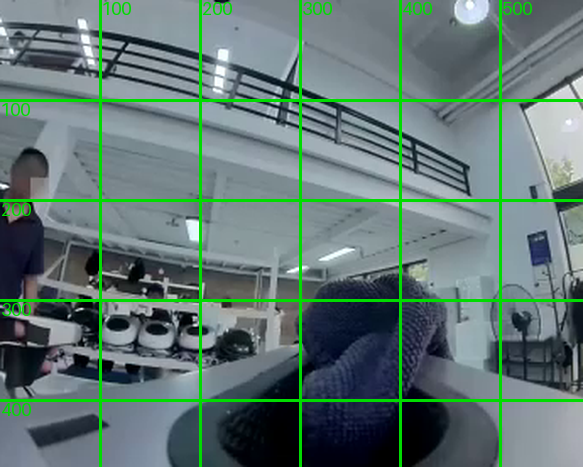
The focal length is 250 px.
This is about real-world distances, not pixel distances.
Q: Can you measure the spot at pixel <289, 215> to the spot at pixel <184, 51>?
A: Around 2.50 m, point to point.
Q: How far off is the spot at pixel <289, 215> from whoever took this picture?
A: It's 3.80 m away.
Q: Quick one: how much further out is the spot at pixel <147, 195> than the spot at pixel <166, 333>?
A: Around 1.63 m deeper.
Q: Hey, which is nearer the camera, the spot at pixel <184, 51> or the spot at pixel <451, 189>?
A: The spot at pixel <184, 51>, I think.
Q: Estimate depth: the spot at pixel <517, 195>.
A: The spot at pixel <517, 195> sits about 2.77 m away.
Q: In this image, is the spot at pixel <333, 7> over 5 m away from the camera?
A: Nope
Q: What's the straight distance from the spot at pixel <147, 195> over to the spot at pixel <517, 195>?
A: approx 5.38 m
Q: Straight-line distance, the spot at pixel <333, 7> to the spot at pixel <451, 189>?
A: Estimated: 3.54 m.
